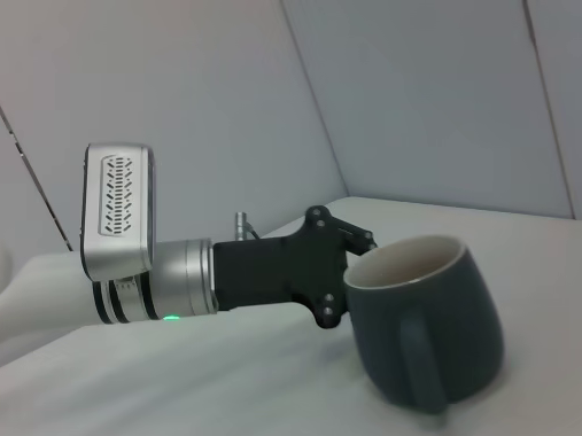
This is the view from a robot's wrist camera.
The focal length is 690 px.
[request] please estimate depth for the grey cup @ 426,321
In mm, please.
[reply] 414
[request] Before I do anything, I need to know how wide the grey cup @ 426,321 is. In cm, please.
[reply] 8.8
